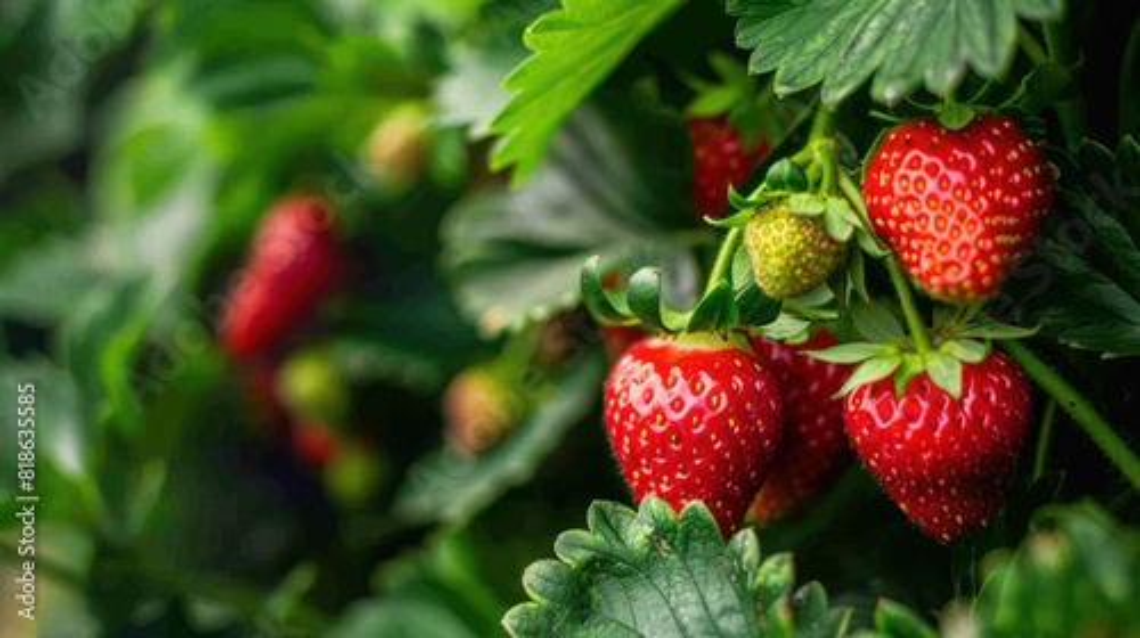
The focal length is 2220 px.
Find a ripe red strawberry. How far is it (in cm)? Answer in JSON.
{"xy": [694, 422], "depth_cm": 40.2}
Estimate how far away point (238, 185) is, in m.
0.675
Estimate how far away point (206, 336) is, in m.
0.687
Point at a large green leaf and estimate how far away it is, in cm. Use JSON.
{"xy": [573, 222], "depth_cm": 53.4}
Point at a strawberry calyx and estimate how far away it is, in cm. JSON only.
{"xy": [913, 354], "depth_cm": 38.2}
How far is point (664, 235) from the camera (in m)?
0.505
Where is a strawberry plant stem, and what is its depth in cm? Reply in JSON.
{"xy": [908, 308], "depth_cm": 37.8}
